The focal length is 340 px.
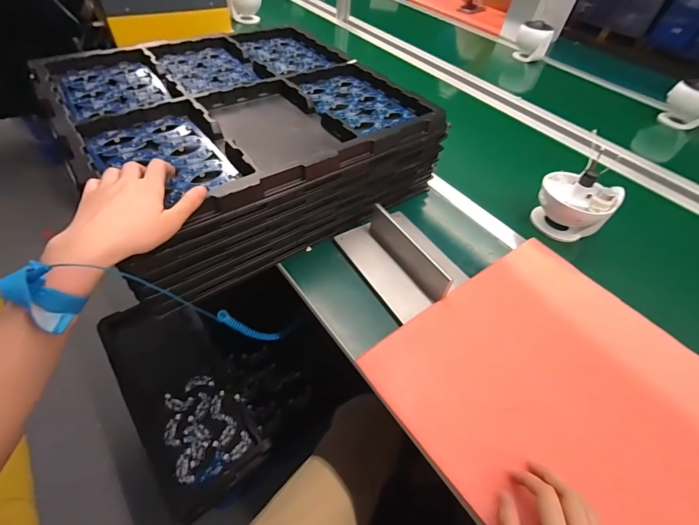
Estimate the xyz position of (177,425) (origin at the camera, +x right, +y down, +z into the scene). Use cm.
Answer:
(-36.3, 34.5, 71.0)

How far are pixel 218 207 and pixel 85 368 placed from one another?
1.001 m

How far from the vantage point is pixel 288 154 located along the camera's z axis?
1.686 feet

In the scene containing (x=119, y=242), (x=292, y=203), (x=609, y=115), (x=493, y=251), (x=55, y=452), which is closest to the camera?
(x=119, y=242)

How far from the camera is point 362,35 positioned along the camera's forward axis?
1.362 metres

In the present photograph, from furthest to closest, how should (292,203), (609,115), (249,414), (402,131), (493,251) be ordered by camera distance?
(609,115) → (249,414) → (493,251) → (402,131) → (292,203)

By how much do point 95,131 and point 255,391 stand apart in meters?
0.571

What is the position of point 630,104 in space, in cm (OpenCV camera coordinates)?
(96.8, -54.2, 115.8)

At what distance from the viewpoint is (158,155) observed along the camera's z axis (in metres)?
0.458

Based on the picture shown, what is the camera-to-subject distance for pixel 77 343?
1.032 meters

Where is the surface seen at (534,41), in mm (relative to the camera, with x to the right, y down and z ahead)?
(663, -791, 1204)

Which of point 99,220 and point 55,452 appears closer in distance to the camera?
point 99,220

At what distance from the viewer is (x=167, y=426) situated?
707mm

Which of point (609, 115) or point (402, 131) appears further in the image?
point (609, 115)

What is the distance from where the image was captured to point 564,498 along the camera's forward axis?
0.307 meters

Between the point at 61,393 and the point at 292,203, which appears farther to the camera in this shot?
the point at 61,393

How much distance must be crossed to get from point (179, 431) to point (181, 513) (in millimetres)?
144

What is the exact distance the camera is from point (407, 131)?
53.1cm

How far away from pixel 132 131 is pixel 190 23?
0.719 m

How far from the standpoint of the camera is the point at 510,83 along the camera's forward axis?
4.377 feet

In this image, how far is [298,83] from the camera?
2.047 ft

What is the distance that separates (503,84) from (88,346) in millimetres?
1773

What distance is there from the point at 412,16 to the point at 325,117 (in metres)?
1.843
